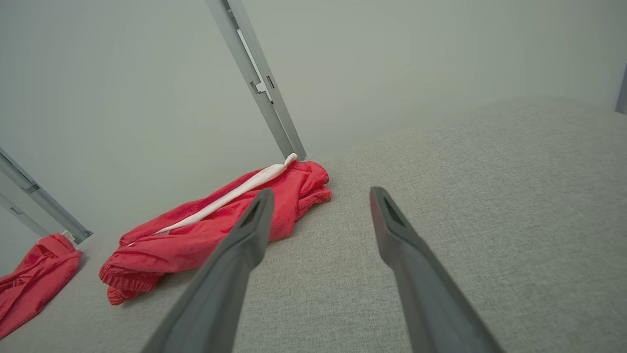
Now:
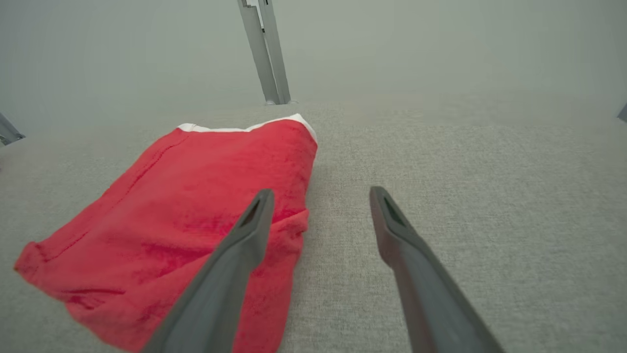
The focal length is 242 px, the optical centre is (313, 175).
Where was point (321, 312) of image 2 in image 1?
[351, 308]
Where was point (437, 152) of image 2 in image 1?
[426, 172]
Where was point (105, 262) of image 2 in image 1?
hidden
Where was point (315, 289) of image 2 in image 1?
[344, 293]
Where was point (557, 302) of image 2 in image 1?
[536, 266]
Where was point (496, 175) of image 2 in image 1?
[476, 179]
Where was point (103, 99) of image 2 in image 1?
[153, 188]
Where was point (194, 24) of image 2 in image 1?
[220, 114]
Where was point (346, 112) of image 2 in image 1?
[349, 156]
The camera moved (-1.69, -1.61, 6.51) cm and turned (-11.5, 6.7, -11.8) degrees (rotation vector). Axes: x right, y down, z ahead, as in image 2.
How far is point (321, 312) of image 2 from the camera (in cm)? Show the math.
Match in image 1: (351, 308)
Lens distortion: small
Without the rotation = (351, 308) rotated by (11.5, -6.7, 11.8) degrees = (300, 252)
Parallax in y = 252 - 312 = -60 px
Pixels from centre = 252 - 175 = 77 px
Depth = (focal length · move down - pixels from centre · move ahead) / parallax = (242 · (-1.61) - 77 · 6.51) / (-60) = (-389.62 - 501.27) / (-60) = -890.89 / (-60) = 14.8 cm
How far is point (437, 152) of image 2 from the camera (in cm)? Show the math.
Match in image 1: (426, 172)
Lens distortion: small
Without the rotation = (426, 172) rotated by (11.5, -6.7, 11.8) degrees = (398, 144)
Parallax in x = 398 - 437 = -39 px
Pixels from centre = 398 - 313 = 85 px
Depth = (focal length · move right - pixels from centre · move ahead) / parallax = (242 · (-1.69) - 85 · 6.51) / (-39) = (-408.98 - 553.35) / (-39) = -962.33 / (-39) = 24.7 cm
